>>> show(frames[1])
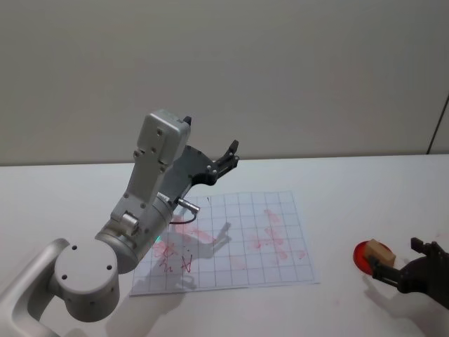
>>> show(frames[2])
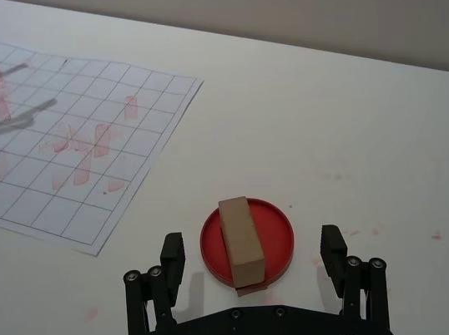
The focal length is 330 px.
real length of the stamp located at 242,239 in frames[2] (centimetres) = 5.4
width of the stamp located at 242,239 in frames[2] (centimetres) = 2.0
